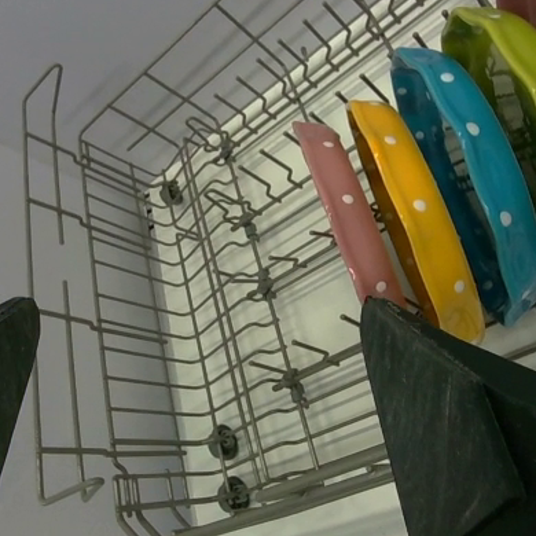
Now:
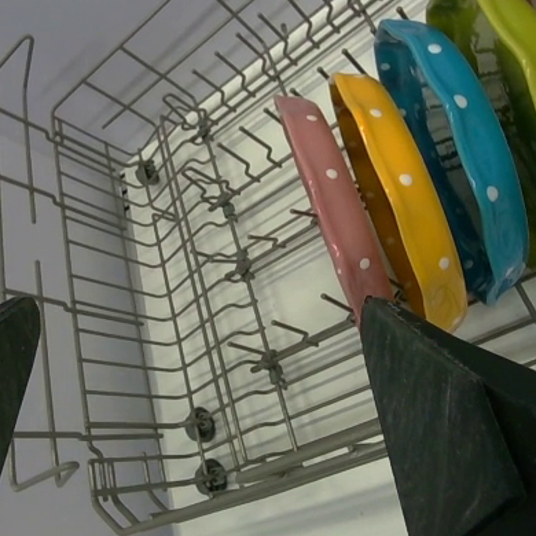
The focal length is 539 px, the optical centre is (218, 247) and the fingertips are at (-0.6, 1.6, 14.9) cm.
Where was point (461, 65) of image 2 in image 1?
[473, 92]
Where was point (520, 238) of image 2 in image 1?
out of view
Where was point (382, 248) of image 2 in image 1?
[402, 268]
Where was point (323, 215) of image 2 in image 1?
[340, 239]
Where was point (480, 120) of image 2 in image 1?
[492, 146]
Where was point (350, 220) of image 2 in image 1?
[366, 244]
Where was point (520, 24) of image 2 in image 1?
[530, 54]
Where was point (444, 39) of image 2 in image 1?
[457, 67]
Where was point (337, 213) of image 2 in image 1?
[353, 237]
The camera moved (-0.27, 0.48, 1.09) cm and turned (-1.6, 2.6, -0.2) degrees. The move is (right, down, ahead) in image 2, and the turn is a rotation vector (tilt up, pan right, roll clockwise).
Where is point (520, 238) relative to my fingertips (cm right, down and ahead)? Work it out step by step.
Same point in image 1: out of view, so can't triangulate
Depth by eye ≈ 27.9 cm
Right of the camera ≈ 15.8 cm
Down from the camera ≈ -0.5 cm
From the fingertips = (right, down, depth) - fingertips = (15.8, -0.5, 27.9) - (-0.6, 1.6, 14.9) = (16.4, -2.1, 13.0) cm
If I closed now, would that point be between the fingertips? no
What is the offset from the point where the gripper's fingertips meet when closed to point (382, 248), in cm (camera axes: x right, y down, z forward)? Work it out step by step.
Same point in image 1: (402, 268)
Lens distortion: small
Corrected for the turn = (402, 268) rotated by (1.6, -2.6, 0.2) degrees = (375, 253)
Shift in x = 375 - 382 = -7 px, too small to triangulate
Depth by eye ≈ 31.6 cm
Right of the camera = (x - centre x) · depth / focal length = (382 - 218) · 31.6 / 539 = 9.6 cm
Down from the camera = (y - centre y) · depth / focal length = (248 - 247) · 31.6 / 539 = 0.1 cm
From the fingertips = (right, down, depth) - fingertips = (9.6, 0.1, 31.6) - (-0.6, 1.6, 14.9) = (10.2, -1.5, 16.7) cm
If I closed now, would that point be between the fingertips? no
